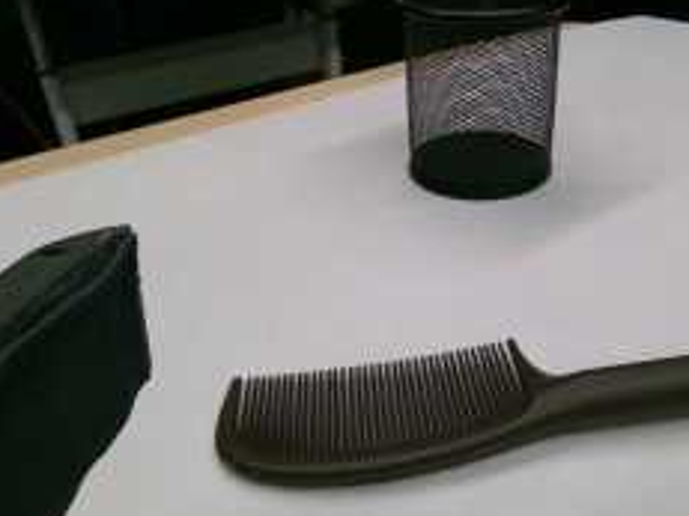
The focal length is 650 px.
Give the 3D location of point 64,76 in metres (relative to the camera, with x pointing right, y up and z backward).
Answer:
(-0.675, 0.444, -1.644)

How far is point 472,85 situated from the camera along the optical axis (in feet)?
1.028

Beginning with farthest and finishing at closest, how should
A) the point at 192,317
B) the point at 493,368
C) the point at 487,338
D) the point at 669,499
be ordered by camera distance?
the point at 192,317
the point at 487,338
the point at 493,368
the point at 669,499

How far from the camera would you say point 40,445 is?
0.239 feet

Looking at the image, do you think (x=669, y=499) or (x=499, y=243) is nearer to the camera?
(x=669, y=499)

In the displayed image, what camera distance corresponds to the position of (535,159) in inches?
13.33

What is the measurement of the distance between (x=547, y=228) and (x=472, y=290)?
6.5cm

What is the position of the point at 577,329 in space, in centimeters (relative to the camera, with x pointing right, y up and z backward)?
(9.3, -2.8, -24.9)

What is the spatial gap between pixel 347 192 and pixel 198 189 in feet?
0.285

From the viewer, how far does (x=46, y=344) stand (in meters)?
0.074

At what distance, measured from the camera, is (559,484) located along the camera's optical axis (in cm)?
19.0

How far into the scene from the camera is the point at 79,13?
6.102 feet

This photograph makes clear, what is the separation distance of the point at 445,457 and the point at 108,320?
0.459 ft

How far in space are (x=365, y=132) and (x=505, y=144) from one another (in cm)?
13.1

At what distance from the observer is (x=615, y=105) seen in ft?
1.458

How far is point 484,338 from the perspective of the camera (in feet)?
0.821

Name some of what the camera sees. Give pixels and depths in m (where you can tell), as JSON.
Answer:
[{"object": "comb", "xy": [410, 407], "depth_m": 0.217}, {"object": "mesh cup", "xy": [484, 85]}]

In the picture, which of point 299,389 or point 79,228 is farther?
point 79,228
